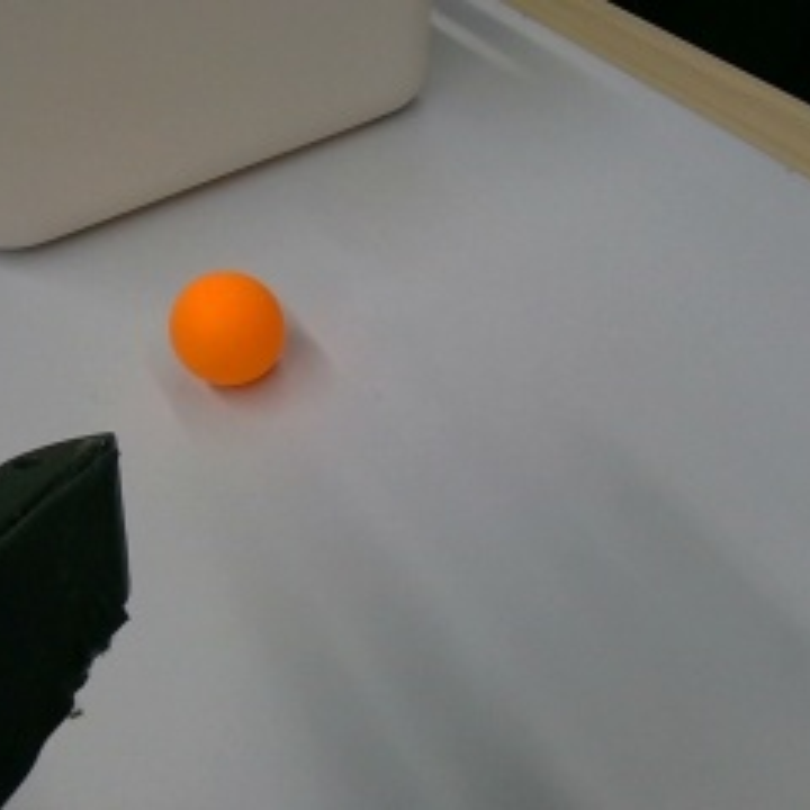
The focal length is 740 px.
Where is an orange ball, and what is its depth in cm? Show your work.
Position in the image: (227, 318)
Opposite edges: (188, 287), (269, 368)
Size in pixels = sqrt((269 - 188)^2 + (368 - 287)^2) = 115 px
Physical size ≈ 3.9 cm
Depth = focal length * physical size / size in pixels = 740 * 3.9 / 115 = 25.1 cm
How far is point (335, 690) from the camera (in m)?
0.203
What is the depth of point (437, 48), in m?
0.429
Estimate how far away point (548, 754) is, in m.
0.192
